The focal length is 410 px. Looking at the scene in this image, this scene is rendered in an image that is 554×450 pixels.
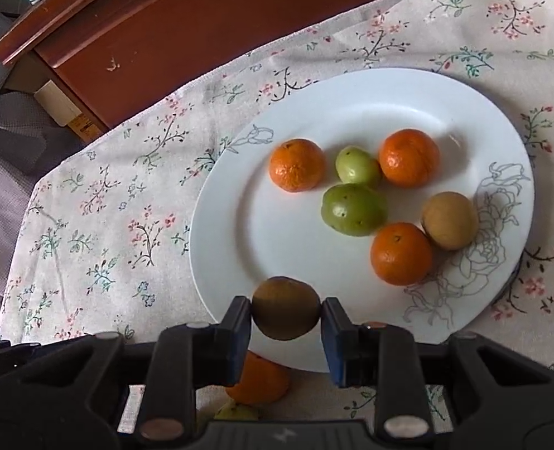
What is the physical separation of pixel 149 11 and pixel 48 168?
37.4cm

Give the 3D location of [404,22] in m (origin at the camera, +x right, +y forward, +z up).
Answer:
(0.107, 0.307, 0.170)

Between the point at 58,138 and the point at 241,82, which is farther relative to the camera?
the point at 58,138

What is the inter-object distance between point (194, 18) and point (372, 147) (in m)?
0.202

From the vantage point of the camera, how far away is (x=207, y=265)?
0.802 ft

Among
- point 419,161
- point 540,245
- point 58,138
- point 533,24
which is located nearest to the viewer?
point 540,245

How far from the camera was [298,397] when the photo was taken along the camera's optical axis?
194 millimetres

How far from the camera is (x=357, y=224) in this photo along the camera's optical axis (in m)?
0.207

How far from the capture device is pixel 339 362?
10.0 cm

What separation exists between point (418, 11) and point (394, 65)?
0.258 ft

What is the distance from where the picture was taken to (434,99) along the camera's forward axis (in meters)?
0.241

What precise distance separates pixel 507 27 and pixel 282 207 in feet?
0.726

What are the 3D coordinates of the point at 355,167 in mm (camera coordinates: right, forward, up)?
(43, 223, 31)

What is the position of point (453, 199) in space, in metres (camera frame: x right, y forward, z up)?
(0.081, 0.179, 0.011)

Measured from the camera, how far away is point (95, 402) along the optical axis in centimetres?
6.5

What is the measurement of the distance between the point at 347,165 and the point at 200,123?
0.173 meters

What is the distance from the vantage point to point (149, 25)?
32.7 centimetres

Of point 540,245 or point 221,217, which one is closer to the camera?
point 540,245

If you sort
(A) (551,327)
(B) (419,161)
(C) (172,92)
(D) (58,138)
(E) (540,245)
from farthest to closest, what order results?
(D) (58,138) → (C) (172,92) → (B) (419,161) → (E) (540,245) → (A) (551,327)

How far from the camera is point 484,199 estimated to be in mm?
194

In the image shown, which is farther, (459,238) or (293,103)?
(293,103)

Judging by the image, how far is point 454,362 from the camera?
0.081m

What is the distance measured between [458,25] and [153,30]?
260 millimetres
